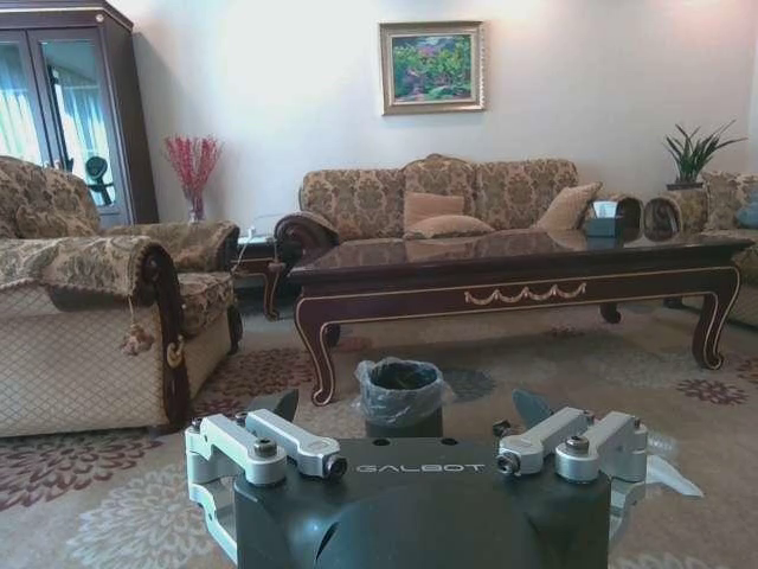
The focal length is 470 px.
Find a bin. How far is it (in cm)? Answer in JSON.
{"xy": [403, 397], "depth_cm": 116.5}
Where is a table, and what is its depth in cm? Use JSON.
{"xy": [509, 267], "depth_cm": 166.3}
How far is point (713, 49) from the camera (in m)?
3.668
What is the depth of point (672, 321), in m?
2.481
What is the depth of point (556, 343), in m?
2.250
